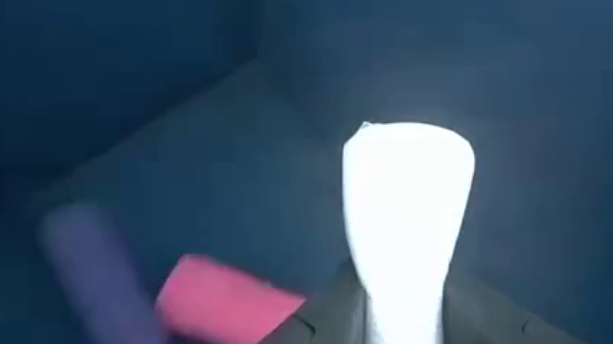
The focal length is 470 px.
Operator: With sorted(objs, key=lambda o: -o.x), would the purple roll at <106, 284> appear before or after a detection at the image's centre column?
Robot: After
Operator: Which side of the white packet at <407, 205> is the midpoint between the purple roll at <106, 284> and the white packet at <407, 205>, right or left?
Robot: Left
Operator: For the purple roll at <106, 284> and the white packet at <407, 205> to be equally far from the camera by moving only the purple roll at <106, 284>, should the purple roll at <106, 284> go toward the camera or away from the camera?
Robot: Toward the camera
